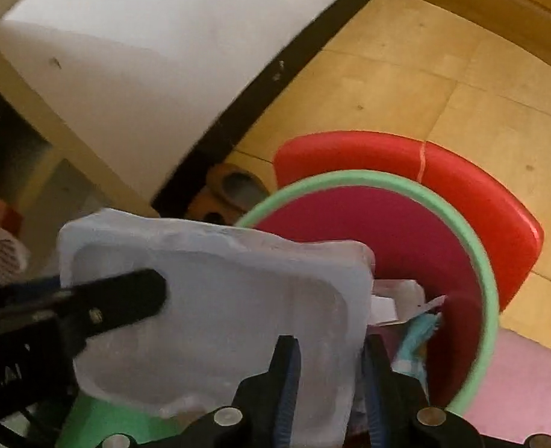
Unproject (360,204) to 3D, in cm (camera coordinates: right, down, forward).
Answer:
(7.8, -1.8, 33.8)

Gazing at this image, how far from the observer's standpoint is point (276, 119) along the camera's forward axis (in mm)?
1081

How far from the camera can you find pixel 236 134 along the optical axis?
1069 millimetres

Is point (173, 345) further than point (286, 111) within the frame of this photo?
No

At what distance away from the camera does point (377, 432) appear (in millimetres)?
72

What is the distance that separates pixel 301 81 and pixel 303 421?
114.0 centimetres

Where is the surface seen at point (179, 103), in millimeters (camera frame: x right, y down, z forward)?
(-246, -299, 873)

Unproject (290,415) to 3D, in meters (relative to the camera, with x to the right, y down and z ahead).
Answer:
(0.003, 0.050, 0.088)

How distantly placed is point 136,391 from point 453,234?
0.26 metres

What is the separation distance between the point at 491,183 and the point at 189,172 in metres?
0.83

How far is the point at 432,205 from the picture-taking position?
11.47 inches

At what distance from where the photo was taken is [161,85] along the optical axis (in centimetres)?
81.1

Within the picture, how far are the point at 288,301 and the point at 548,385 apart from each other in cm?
71.4

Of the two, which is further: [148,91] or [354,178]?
[148,91]

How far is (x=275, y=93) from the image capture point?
1120 millimetres

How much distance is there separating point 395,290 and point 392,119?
73.4 cm

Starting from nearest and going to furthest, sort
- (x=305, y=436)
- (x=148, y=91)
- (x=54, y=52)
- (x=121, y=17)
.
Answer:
(x=305, y=436) → (x=54, y=52) → (x=121, y=17) → (x=148, y=91)

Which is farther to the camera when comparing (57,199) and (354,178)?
(57,199)

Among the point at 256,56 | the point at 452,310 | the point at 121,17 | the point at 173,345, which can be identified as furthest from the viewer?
the point at 256,56

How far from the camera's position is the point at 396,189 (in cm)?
30.9

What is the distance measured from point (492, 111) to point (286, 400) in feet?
3.46

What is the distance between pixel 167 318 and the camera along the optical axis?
0.14 m

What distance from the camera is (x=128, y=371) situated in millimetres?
136
